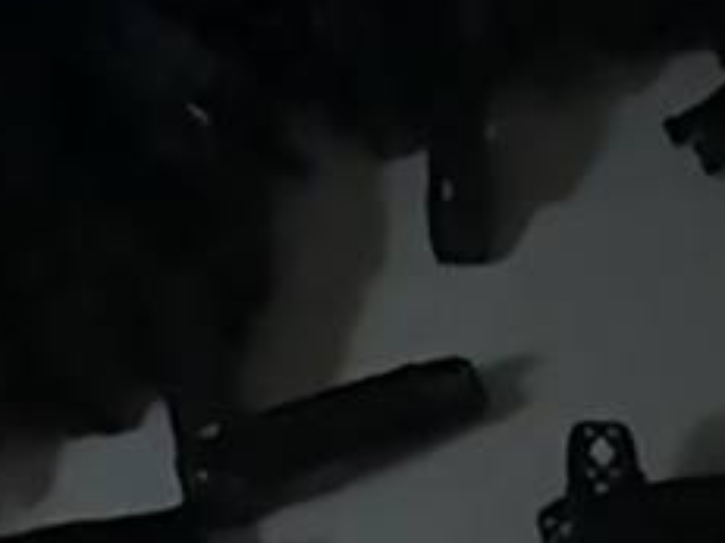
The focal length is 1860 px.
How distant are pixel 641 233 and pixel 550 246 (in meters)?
0.024

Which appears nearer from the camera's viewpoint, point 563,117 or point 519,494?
point 519,494

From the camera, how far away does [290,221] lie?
1.503ft

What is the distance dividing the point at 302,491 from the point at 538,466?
0.052 metres

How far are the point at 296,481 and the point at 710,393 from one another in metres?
0.098

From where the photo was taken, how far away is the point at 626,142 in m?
0.480

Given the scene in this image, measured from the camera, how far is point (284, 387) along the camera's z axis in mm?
420

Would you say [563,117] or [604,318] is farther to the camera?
[563,117]

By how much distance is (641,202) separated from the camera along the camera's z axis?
46.8 cm

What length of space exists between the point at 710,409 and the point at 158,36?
0.519ft

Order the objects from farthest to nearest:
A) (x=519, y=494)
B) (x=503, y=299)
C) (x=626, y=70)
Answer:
(x=626, y=70)
(x=503, y=299)
(x=519, y=494)

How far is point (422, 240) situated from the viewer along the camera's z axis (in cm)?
45.8

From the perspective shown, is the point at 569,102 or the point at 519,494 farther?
the point at 569,102

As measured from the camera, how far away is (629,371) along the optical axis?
42.8cm

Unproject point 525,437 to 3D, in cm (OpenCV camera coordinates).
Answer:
(3.7, 3.7, 41.7)

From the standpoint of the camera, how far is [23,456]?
1.341ft

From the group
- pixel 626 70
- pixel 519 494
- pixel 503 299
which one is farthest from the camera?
pixel 626 70

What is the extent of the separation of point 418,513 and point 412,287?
66 millimetres

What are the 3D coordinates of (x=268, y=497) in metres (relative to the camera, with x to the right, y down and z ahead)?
(-0.020, 0.049, 0.404)

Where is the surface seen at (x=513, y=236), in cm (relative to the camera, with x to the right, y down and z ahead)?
(3.7, -0.8, 45.7)

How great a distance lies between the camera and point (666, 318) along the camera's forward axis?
44.1 cm

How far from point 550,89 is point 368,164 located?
2.08 inches

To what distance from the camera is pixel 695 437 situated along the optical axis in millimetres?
418
